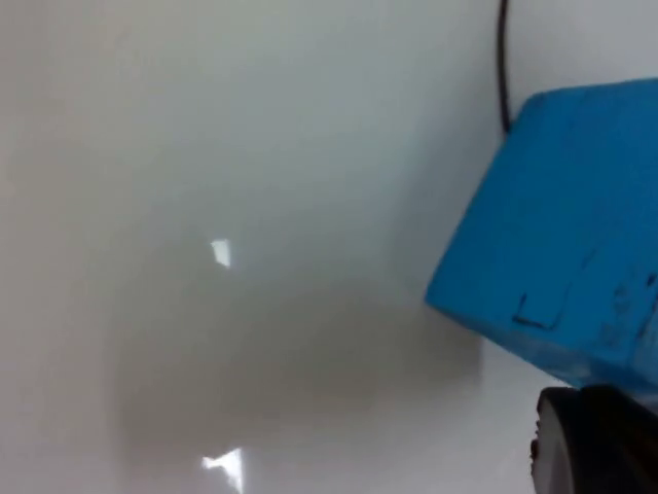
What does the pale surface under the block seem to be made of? Smooth laminate or plastic
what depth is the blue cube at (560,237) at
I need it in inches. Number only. 4.7
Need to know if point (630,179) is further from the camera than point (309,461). no
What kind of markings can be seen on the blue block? It has dark, irregular scuffs and line-like marks on its face.
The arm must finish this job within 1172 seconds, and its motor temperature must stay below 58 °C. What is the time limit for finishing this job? 1172 seconds
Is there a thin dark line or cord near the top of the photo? Yes, there is
